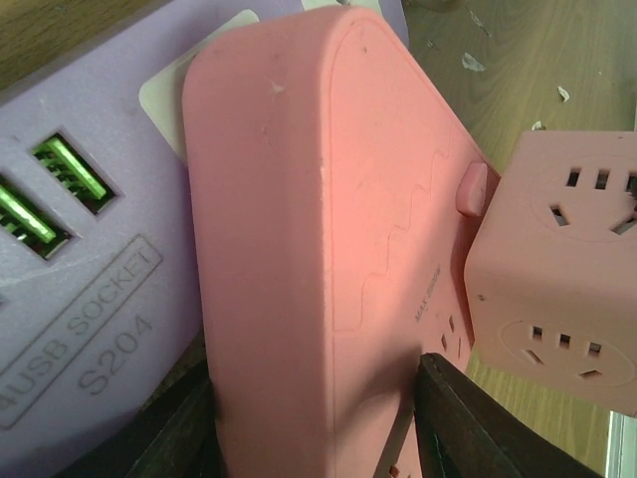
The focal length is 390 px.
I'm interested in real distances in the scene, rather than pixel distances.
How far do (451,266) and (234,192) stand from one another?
0.066m

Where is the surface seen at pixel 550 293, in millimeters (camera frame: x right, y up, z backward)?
(53, -11, -88)

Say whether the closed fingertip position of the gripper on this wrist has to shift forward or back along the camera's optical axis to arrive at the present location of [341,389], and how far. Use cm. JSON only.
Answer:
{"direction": "back", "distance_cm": 3.1}

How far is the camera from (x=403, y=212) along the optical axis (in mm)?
77

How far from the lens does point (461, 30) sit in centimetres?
21.8

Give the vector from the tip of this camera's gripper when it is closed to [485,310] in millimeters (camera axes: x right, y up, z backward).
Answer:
(45, 16, -11)

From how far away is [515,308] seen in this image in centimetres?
9.8

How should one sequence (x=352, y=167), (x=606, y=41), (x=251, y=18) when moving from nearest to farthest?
(x=352, y=167)
(x=251, y=18)
(x=606, y=41)

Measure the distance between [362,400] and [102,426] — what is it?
4.4cm

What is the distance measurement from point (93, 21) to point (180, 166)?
6.7 centimetres

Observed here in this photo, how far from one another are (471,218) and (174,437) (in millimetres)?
95

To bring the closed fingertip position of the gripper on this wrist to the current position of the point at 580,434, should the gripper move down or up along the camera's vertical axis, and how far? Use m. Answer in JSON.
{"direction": "down", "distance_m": 0.075}

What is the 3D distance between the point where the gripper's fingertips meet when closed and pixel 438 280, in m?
0.038

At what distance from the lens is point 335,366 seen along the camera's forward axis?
62 mm

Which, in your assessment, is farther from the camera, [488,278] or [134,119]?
[488,278]

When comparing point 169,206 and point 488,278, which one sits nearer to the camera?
point 169,206

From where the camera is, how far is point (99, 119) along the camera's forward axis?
0.199 ft

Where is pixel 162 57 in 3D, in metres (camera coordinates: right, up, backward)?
(-0.027, 0.032, -0.067)

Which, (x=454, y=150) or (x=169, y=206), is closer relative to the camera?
(x=169, y=206)

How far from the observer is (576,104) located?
303 mm

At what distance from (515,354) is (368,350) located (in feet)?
0.208

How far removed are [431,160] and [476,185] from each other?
2.6 cm

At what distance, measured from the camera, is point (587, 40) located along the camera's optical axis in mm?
345

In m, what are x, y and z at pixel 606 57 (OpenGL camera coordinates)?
(0.276, 0.177, -0.368)

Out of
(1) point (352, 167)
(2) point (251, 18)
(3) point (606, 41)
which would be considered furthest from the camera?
(3) point (606, 41)

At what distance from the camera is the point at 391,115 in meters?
0.070

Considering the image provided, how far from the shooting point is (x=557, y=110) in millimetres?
278
